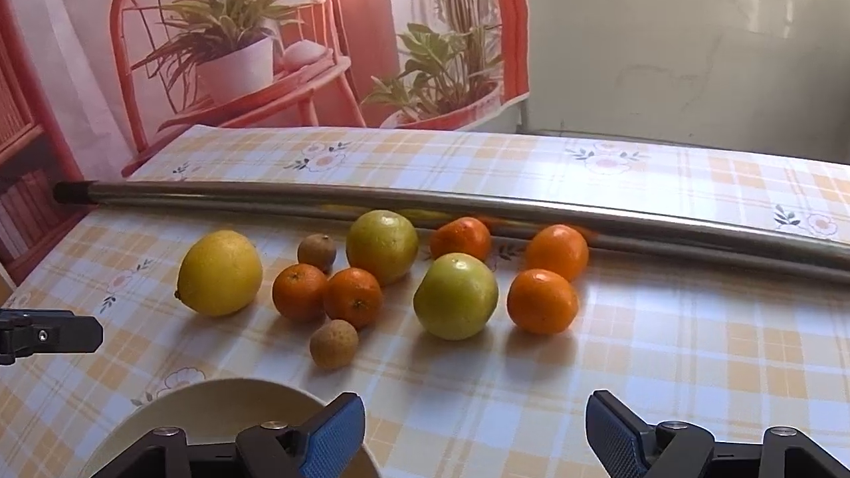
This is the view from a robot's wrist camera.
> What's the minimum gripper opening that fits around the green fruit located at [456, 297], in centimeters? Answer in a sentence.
The width of the green fruit located at [456, 297] is 4.1 cm.
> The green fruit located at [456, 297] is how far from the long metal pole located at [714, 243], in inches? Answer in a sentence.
The long metal pole located at [714, 243] and the green fruit located at [456, 297] sit about 6.6 in from each other.
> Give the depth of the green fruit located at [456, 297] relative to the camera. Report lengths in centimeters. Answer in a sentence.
The estimated depth of the green fruit located at [456, 297] from the camera is 25.9 cm.
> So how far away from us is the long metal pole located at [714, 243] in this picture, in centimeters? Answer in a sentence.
Relative to the camera, the long metal pole located at [714, 243] sits at a depth of 28.7 cm.
